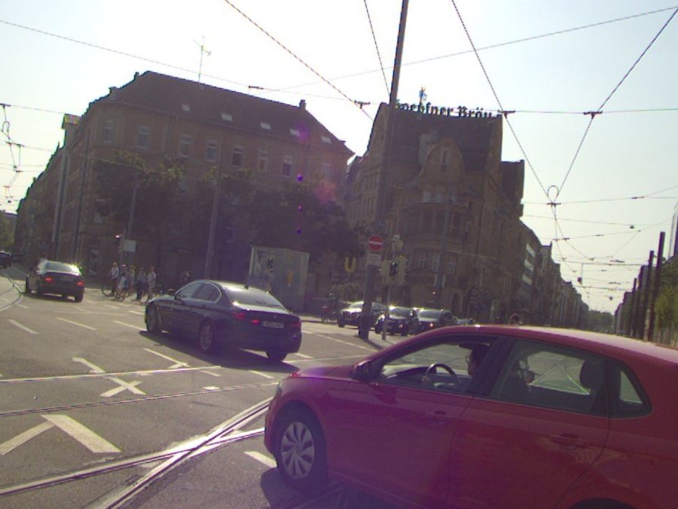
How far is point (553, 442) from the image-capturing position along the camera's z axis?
395cm

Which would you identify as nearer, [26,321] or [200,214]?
[26,321]

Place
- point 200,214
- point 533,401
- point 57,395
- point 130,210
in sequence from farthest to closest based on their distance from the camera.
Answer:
point 200,214
point 130,210
point 57,395
point 533,401

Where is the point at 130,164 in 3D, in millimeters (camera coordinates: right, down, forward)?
(-16464, -6809, 57358)

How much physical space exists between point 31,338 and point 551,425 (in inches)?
433

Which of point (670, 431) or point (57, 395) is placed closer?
point (670, 431)

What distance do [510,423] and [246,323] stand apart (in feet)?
33.3

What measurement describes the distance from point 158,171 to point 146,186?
2551 mm

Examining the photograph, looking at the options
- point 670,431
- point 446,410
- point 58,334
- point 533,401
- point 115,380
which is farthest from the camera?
point 58,334

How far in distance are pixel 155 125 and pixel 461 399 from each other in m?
65.8

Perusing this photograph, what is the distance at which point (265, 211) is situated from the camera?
208ft

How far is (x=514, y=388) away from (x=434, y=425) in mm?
581

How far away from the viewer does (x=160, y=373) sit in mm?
10911

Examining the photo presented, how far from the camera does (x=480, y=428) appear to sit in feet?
14.0

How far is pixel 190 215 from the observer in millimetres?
68354

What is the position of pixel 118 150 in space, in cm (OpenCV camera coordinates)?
(-1977, -893, 6522)

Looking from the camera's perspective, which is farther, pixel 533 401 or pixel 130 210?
pixel 130 210

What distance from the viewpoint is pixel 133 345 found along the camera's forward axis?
46.1ft

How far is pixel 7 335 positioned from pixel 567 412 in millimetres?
11269

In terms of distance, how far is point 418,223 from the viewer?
262ft

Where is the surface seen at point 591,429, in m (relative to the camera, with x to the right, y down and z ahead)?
(1.31, 0.88, 3.90)

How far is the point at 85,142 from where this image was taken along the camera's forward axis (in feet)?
243

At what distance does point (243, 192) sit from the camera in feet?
210
